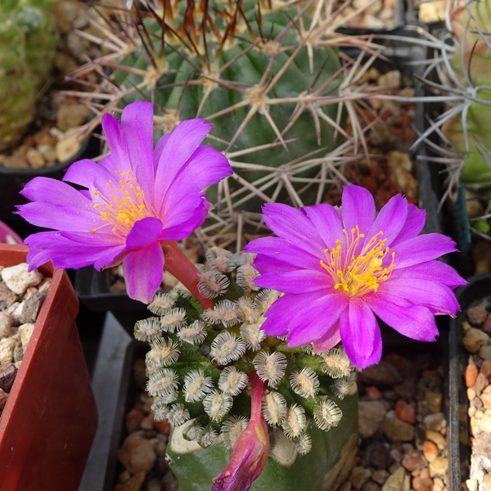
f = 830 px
[request] Between the surface at [314, 94] and the pink flower petal near [140, 142], how far is it in cm?
[reply] Roughly 5.7 cm.
[request] How far off is the magenta cactus flower near [353, 273] from whoever took this picture in cm?
[reply] Roughly 13.5 cm.
[request] At what distance from the camera does the pink flower petal near [140, 142] appear in cm?
[reply] Roughly 13.8 cm.
[request] Could you tell me how far apart the surface at [140, 123] and the yellow stamen cluster near [358, 263] really are in cm?
[reply] Roughly 4.3 cm.
[request] What's the depth of the yellow stamen cluster near [358, 263] in this frame in cm?
[reply] Roughly 13.6 cm.
